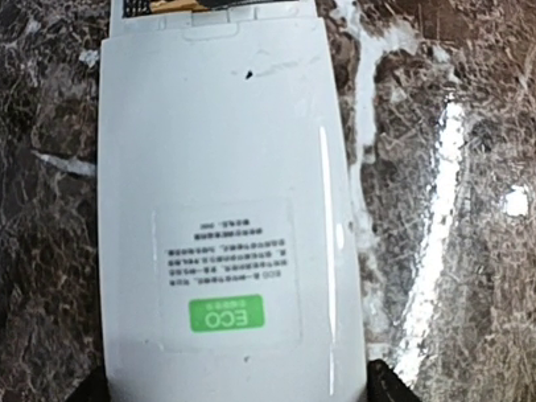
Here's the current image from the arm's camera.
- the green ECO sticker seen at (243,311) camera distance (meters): 0.085
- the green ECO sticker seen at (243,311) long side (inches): 0.6
